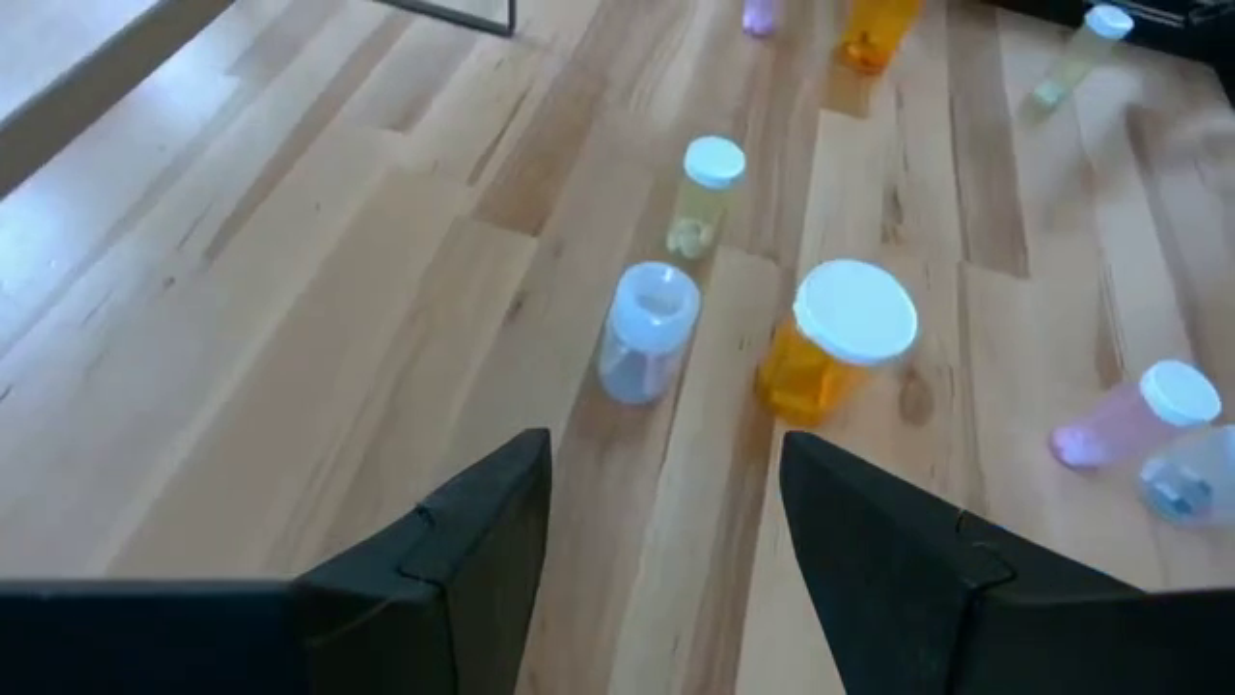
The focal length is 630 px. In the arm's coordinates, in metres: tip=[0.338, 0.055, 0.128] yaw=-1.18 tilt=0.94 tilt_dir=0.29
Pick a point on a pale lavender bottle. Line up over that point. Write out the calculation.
Pale lavender bottle: at (1164, 404)
Spot straight below the gripper: (600, 620)
Gap right in the image ≈ 0.217 m
Gap up in the image ≈ 0.072 m
Image right, in the arm's axes = (cos(yaw), sin(yaw)) = (cos(-1.18), sin(-1.18)) = (0.381, -0.925)
Image up, in the arm's axes = (-sin(yaw), cos(yaw)) = (0.925, 0.381)
Move = gap right × image right + gap up × image up = 0.217 × (0.381, -0.925) + 0.072 × (0.925, 0.381) = (0.149, -0.173) m
Goal = tip + move = (0.338, 0.055) + (0.149, -0.173) = (0.487, -0.118) m
Distance to move = √(0.149² + (-0.173)²) = 0.228 m
Lined up to begin with (within 0.02 m)? 0.228 ≥ 0.02, so no
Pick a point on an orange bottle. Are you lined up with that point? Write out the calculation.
Orange bottle: at (846, 331)
Spot straight below the gripper: (600, 620)
Gap right in the image ≈ 0.082 m
Gap up in the image ≈ 0.087 m
Image right, in the arm's axes = (cos(yaw), sin(yaw)) = (cos(-1.18), sin(-1.18)) = (0.381, -0.925)
Image up, in the arm's axes = (-sin(yaw), cos(yaw)) = (0.925, 0.381)
Move = gap right × image right + gap up × image up = 0.082 × (0.381, -0.925) + 0.087 × (0.925, 0.381) = (0.112, -0.043) m
Goal = tip + move = (0.338, 0.055) + (0.112, -0.043) = (0.450, 0.012) m
Distance to move = √(0.112² + (-0.043)²) = 0.120 m
Lined up (within 0.02 m)? 0.120 ≥ 0.02, so no
